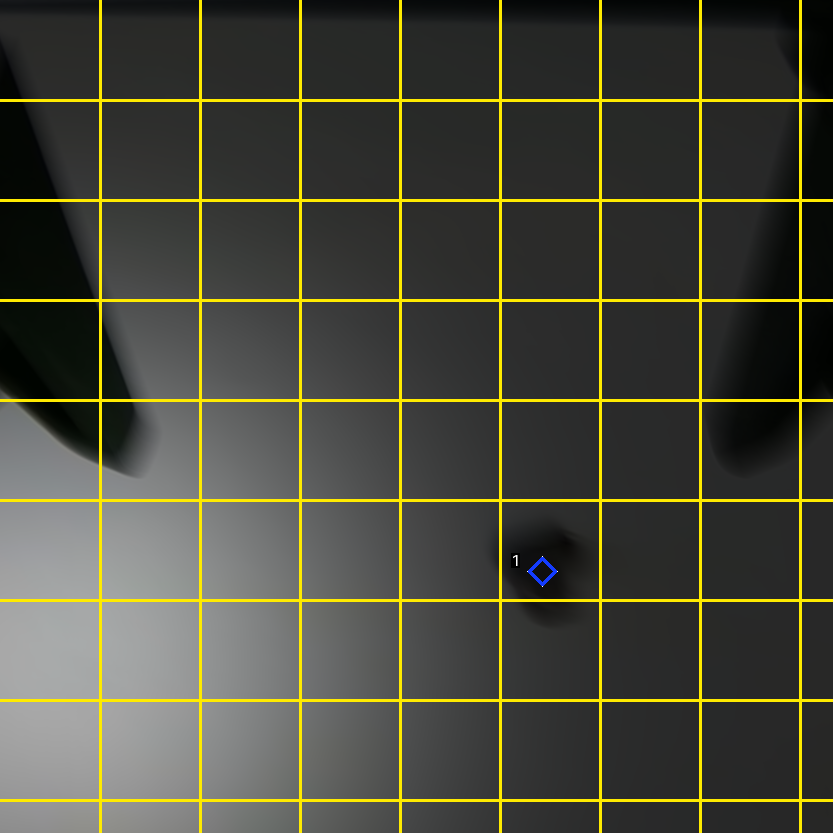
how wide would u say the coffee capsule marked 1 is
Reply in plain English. 0.027 meters or so.
